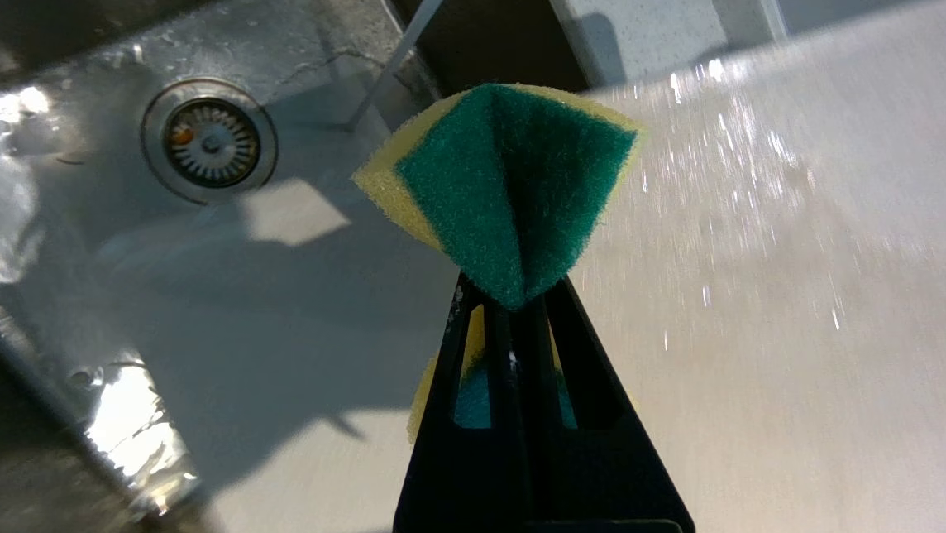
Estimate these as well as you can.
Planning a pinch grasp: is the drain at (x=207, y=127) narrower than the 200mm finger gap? yes
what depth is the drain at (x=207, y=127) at 521mm
